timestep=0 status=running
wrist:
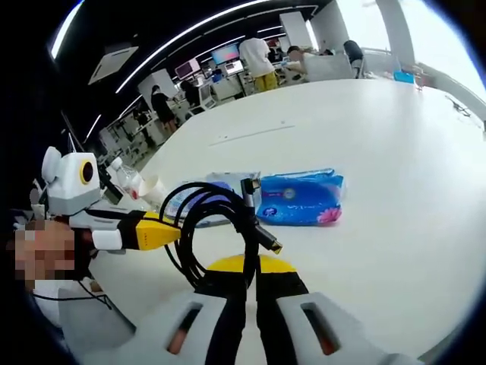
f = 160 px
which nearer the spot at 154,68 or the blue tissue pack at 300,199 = the blue tissue pack at 300,199
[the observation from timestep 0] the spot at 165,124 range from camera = 3.1 meters
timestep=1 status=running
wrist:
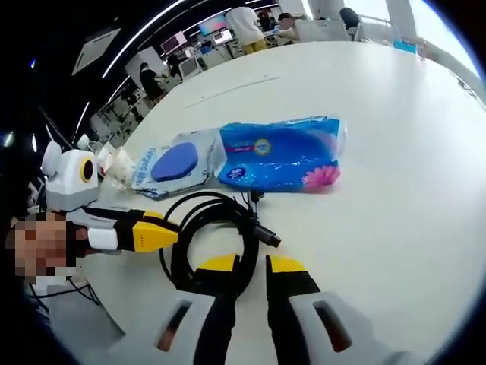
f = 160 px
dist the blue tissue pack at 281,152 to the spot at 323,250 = 0.1 meters
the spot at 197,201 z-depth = 0.2 meters
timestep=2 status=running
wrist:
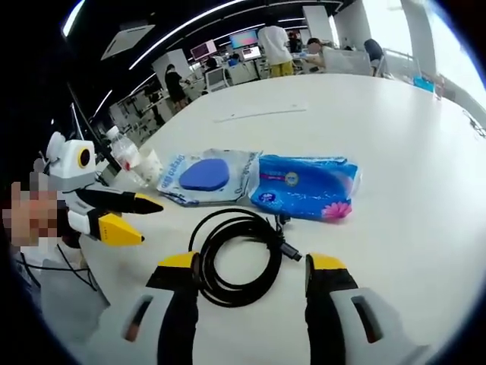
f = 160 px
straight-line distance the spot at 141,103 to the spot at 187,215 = 5.9 meters
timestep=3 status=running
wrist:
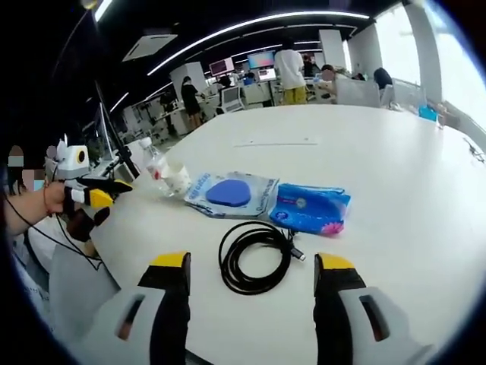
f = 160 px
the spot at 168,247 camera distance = 0.3 meters
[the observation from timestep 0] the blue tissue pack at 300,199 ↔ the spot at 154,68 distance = 6.4 meters
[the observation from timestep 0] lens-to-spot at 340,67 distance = 1.0 meters
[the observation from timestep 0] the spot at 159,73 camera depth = 3.9 meters
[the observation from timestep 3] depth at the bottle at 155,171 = 0.4 meters
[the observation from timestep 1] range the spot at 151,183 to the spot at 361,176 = 0.3 meters
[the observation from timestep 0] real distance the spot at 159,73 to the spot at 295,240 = 6.2 meters
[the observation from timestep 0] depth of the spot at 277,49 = 3.9 meters
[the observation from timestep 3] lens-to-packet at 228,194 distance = 0.4 meters
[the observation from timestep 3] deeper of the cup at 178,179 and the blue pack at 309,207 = the cup
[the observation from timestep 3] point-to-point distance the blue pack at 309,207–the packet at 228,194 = 0.2 meters
